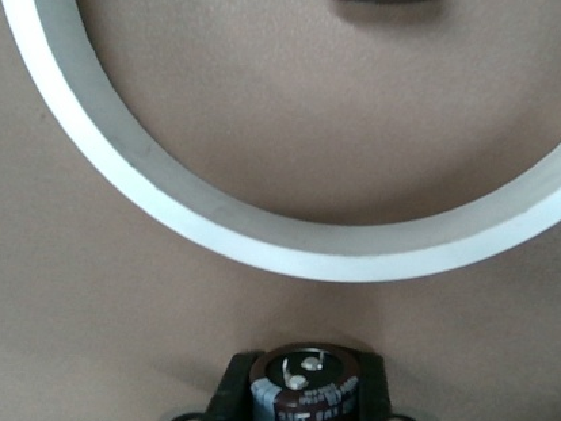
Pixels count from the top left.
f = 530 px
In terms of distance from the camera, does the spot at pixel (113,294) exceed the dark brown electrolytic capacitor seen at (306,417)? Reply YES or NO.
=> YES
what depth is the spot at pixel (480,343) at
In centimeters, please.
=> 14.9 cm
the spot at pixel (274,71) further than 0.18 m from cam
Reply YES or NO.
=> NO
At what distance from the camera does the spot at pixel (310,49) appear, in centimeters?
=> 13.7 cm
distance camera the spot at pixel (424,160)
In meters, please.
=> 0.139 m
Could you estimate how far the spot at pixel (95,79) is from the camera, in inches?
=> 5.5 in
